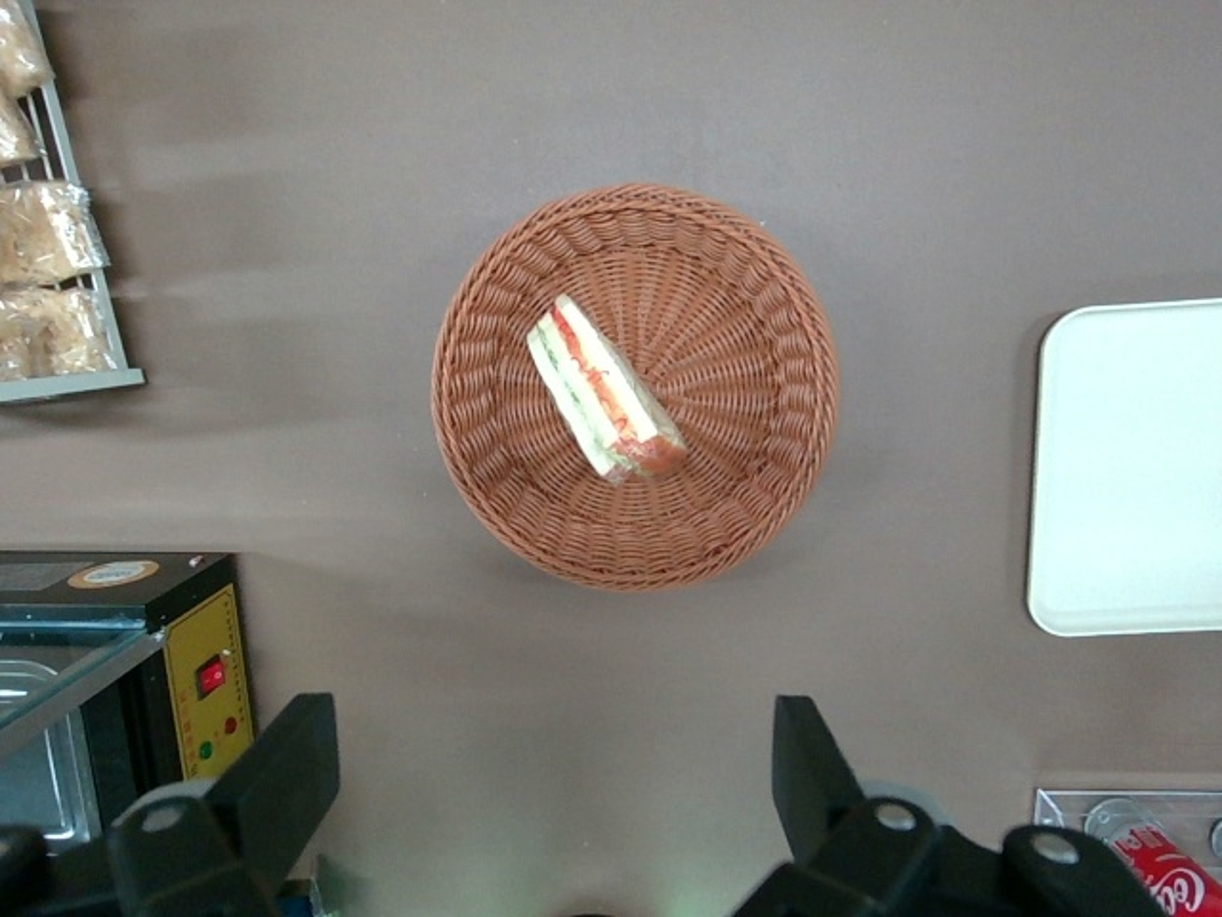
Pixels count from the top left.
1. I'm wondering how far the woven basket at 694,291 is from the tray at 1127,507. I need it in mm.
roughly 387 millimeters
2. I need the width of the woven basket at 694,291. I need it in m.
roughly 0.292 meters
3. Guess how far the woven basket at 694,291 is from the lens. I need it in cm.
roughly 55.4 centimeters
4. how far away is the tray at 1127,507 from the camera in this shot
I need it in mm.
roughly 587 millimeters
